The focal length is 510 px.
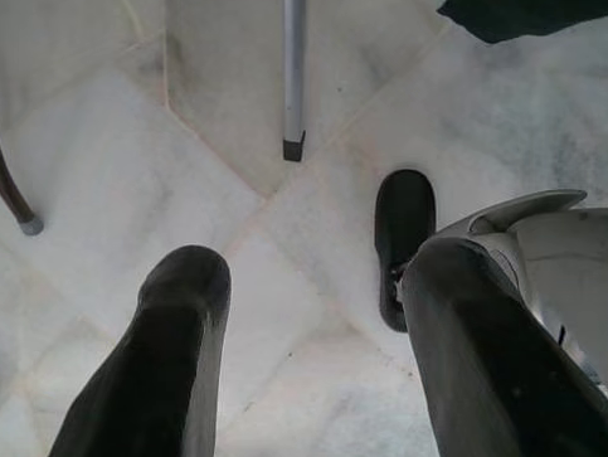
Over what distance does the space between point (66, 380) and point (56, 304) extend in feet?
0.350

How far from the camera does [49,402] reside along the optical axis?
0.659 m

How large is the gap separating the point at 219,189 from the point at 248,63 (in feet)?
0.491

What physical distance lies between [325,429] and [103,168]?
1.412 ft

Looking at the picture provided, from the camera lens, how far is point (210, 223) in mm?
616

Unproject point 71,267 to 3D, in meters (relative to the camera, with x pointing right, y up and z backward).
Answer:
(-0.298, -0.050, -0.632)

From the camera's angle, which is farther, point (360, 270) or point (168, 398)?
point (360, 270)

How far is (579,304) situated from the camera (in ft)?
0.739

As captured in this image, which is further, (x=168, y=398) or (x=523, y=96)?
(x=523, y=96)

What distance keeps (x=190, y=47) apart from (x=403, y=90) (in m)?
0.251

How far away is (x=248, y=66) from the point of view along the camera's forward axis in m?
0.593

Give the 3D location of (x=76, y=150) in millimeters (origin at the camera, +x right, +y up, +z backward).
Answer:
(-280, 96, -615)

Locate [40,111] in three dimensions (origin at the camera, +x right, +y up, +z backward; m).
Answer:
(-0.324, 0.144, -0.612)

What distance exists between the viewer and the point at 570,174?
59.2cm

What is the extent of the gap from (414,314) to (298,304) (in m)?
0.528

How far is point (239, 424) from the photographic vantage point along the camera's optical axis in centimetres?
64.4

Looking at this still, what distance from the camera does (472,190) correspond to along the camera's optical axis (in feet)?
1.963

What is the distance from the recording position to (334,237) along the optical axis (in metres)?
0.610

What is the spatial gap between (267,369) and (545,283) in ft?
1.435

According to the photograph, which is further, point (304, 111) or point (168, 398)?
point (304, 111)

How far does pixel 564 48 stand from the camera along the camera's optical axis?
1.894ft
